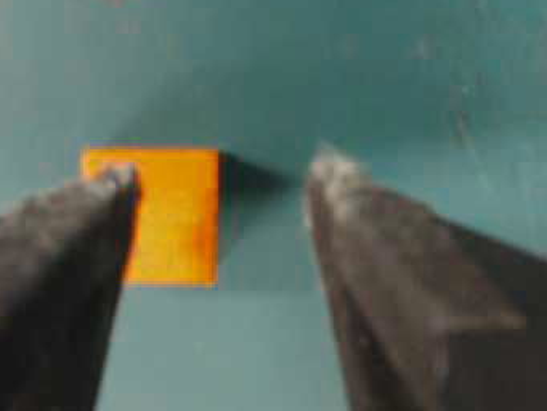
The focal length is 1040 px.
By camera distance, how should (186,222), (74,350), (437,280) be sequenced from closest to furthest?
(437,280) → (74,350) → (186,222)

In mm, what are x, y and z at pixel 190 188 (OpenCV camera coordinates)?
(-15, -3, 185)

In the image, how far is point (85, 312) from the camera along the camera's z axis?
0.419 ft

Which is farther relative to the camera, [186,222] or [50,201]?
[186,222]

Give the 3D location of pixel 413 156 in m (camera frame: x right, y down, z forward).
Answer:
(0.029, -0.010, 0.215)

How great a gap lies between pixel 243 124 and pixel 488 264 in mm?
110

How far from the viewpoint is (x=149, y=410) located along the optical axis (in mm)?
215

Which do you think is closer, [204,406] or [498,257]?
[498,257]

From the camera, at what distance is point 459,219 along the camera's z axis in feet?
0.707

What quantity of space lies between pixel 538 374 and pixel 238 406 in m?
0.139

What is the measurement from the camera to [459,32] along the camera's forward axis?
21.4cm

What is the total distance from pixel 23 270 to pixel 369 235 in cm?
4.2

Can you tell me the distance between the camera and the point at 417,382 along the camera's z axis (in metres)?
0.111

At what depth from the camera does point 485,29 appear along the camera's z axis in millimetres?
214

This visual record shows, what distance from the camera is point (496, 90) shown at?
21.5 cm

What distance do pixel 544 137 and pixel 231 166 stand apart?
0.211ft

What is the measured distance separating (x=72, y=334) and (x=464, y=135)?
0.114 metres

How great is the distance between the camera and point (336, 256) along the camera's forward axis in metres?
0.148

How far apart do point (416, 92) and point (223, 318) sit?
0.061 meters

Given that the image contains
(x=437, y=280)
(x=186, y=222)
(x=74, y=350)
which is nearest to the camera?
(x=437, y=280)

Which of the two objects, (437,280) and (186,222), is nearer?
(437,280)

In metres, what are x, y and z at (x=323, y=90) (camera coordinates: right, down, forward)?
(0.010, -0.023, 0.213)

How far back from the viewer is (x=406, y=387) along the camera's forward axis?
0.122m
